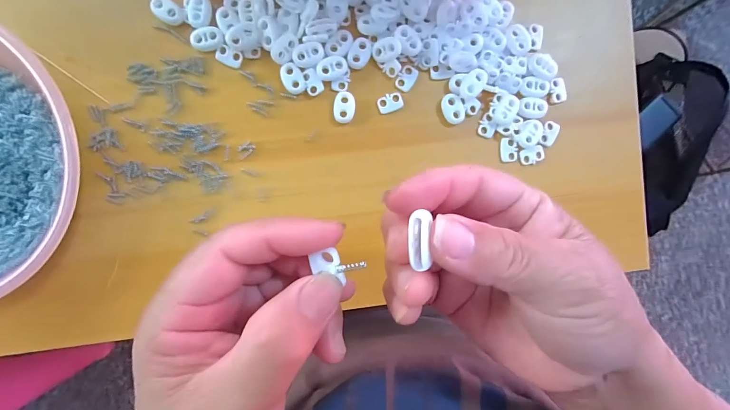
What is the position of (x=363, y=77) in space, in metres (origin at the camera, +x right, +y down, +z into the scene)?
(-0.001, -0.094, 0.242)

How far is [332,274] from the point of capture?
12.2 cm

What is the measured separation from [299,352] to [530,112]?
0.230 metres

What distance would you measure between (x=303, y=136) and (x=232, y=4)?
0.104 meters

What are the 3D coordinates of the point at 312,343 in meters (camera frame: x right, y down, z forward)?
(-0.018, 0.049, 0.116)

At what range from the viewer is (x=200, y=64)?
0.234 m

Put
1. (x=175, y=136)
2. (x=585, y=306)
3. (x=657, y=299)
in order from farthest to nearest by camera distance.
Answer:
1. (x=657, y=299)
2. (x=175, y=136)
3. (x=585, y=306)

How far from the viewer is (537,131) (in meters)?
0.246

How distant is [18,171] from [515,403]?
0.368 m

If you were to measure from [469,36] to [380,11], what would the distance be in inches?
2.60

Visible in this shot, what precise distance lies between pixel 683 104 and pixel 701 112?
0.050m

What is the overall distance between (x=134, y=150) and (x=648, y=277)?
1092 mm

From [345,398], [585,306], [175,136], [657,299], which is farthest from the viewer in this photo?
[657,299]

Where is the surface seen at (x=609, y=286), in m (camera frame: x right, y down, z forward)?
(0.088, 0.030, 0.119)

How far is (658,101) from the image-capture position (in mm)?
504

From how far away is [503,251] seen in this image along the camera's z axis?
11.4 cm

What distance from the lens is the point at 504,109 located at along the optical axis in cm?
24.0

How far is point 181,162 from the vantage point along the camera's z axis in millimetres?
236

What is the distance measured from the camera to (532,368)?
5.72 inches

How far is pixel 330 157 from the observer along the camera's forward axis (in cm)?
24.1

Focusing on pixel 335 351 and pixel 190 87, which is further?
pixel 190 87

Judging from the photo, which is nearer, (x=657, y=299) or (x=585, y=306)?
(x=585, y=306)
